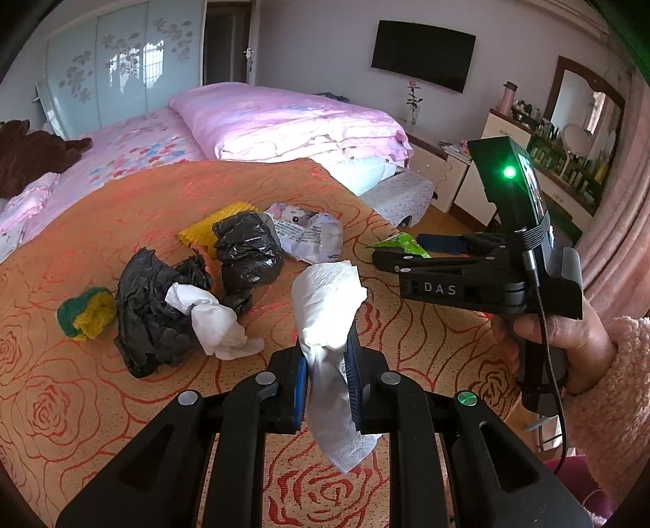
[request] Where along the depth axis is pixel <158, 371>, counting from the camera? (in m) Return JSON.
[reply] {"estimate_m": 0.132}
[request] In this picture, how far from the camera is the green packet? (in m) Return JSON.
[reply] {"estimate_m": 0.232}
[request] How far off is the bed at <284, 122> from whoever took this picture? (in m) Return JSON.
[reply] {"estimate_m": 0.640}
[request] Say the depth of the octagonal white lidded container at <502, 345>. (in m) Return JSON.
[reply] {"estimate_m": null}
[request] Okay, the black bags at <244, 252> versus pixel <331, 140>: which one's closer to the camera? Return JSON.
[reply] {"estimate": "black bags at <244, 252>"}
